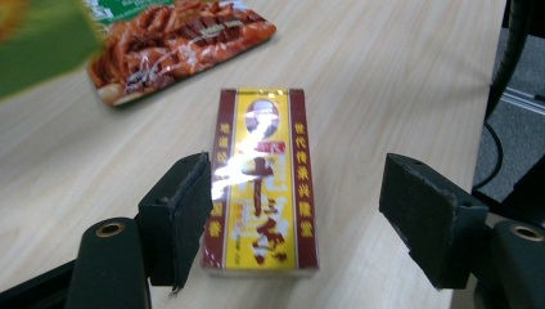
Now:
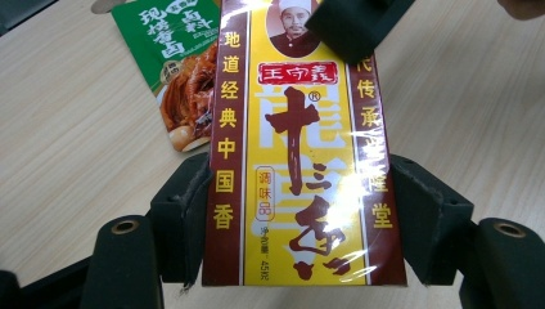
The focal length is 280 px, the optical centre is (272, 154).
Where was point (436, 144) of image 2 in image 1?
[342, 98]
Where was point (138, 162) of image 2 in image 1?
[63, 119]
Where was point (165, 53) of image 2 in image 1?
[91, 16]
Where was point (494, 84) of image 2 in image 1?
[385, 55]
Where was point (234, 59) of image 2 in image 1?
moved
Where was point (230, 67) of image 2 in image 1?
moved
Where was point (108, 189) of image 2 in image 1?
[28, 144]
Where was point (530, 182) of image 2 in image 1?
[407, 123]
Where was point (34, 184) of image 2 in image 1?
out of view
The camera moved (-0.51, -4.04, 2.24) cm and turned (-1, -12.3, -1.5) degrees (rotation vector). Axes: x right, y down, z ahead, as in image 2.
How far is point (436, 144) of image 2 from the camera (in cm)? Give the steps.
In image 1: (342, 98)
Lens distortion: small
With the camera's turn undone = (342, 98) rotated by (1, 12.3, 1.5) degrees = (413, 91)
Shift in y = 91 - 144 = -53 px
Pixels from centre = 91 - 154 = -63 px
Depth = (focal length * move down - pixels from centre * move ahead) / shift = (280 * (-4.04) - (-63) * 2.24) / (-53) = (-1131.2 - (-141.12)) / (-53) = -990.08 / (-53) = 18.7 cm
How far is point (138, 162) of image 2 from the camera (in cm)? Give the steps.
In image 1: (63, 119)
Lens distortion: small
With the camera's turn undone = (63, 119) rotated by (1, 12.3, 1.5) degrees = (145, 114)
Shift in y = 114 - 162 = -48 px
Pixels from centre = 114 - 154 = -40 px
Depth = (focal length * move down - pixels from centre * move ahead) / shift = (280 * (-4.04) - (-40) * 2.24) / (-48) = (-1131.2 - (-89.6)) / (-48) = -1041.6 / (-48) = 21.7 cm
